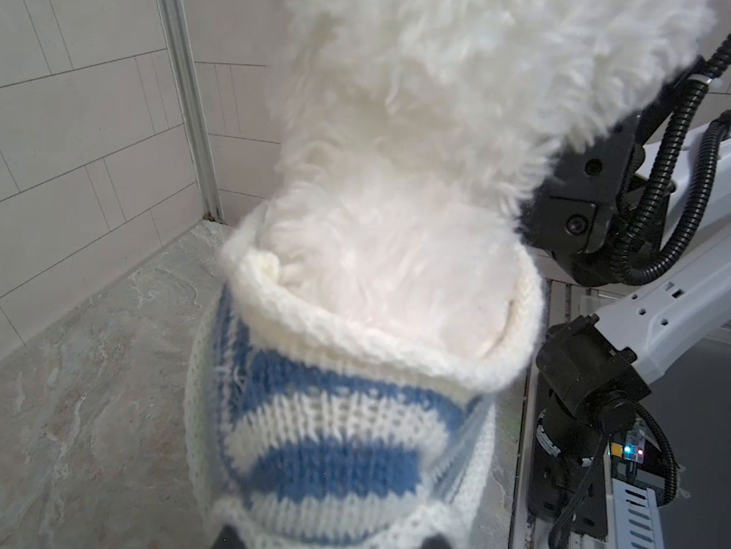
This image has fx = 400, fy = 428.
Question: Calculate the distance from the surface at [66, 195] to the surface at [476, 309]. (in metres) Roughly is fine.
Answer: 0.77

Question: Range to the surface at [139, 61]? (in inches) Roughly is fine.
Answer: 28

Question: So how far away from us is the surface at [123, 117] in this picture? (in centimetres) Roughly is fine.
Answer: 70

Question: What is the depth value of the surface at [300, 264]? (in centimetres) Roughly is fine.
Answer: 8

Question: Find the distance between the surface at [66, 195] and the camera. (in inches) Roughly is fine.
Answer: 25

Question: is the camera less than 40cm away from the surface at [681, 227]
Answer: Yes

